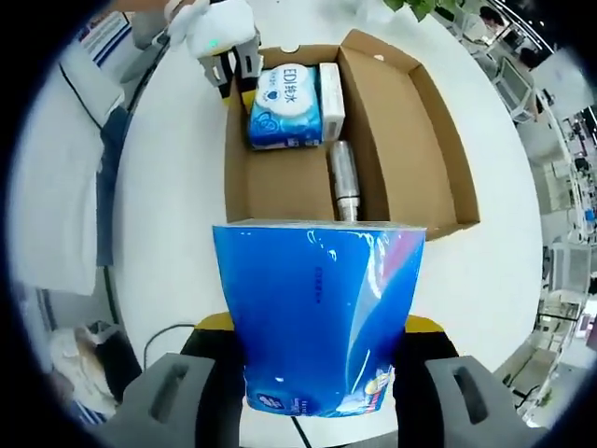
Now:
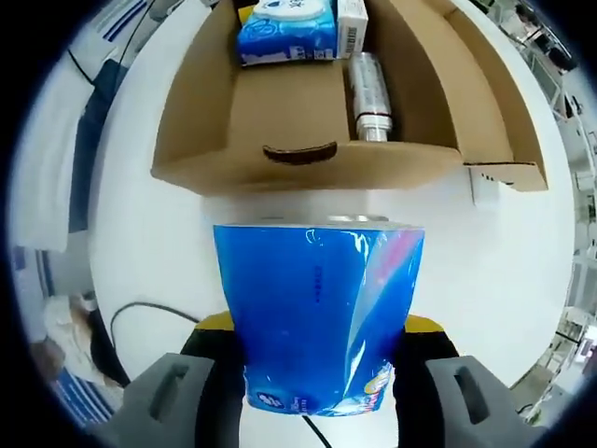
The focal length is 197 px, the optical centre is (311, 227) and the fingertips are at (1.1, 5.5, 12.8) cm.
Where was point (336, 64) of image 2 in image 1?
[321, 149]
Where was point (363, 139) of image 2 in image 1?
[342, 217]
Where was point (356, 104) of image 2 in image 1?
[336, 188]
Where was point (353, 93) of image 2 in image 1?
[334, 179]
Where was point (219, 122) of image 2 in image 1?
[238, 193]
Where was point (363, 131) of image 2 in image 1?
[342, 209]
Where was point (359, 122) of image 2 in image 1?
[339, 203]
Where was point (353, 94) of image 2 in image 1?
[334, 180]
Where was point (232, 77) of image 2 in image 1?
[246, 157]
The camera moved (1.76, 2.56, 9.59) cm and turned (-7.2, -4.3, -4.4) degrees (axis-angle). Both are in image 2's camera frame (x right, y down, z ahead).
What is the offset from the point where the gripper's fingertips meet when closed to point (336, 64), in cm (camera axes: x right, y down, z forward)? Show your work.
Same point in image 1: (321, 149)
Lens distortion: too large to triangulate
Depth ≈ 15.3 cm
Right of the camera ≈ 2.6 cm
Down from the camera ≈ -17.1 cm
From the fingertips = (right, down, depth) - fingertips = (2.6, -17.1, 15.3) - (1.1, 5.5, 12.8) = (1.5, -22.6, 2.5) cm
If I closed now, would that point be between the fingertips? no
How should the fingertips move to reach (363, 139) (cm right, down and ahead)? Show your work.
Same point in image 1: (342, 217)
Lens distortion: too large to triangulate
Depth ≈ 13.9 cm
Right of the camera ≈ 4.0 cm
Down from the camera ≈ -6.9 cm
From the fingertips = (right, down, depth) - fingertips = (4.0, -6.9, 13.9) - (1.1, 5.5, 12.8) = (2.9, -12.4, 1.1) cm
If I closed now, would that point be between the fingertips? no
